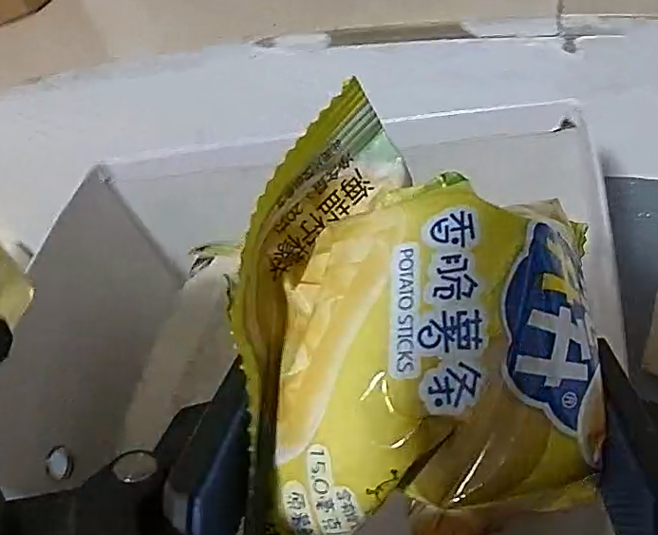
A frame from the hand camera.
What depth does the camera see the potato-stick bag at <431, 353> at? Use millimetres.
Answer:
Roughly 84 millimetres
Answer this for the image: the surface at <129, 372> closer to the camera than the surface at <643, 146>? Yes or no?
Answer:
No
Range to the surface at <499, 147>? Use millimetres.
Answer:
Roughly 267 millimetres
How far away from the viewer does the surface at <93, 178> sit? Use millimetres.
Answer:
Roughly 343 millimetres
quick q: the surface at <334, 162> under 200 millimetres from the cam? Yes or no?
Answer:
Yes
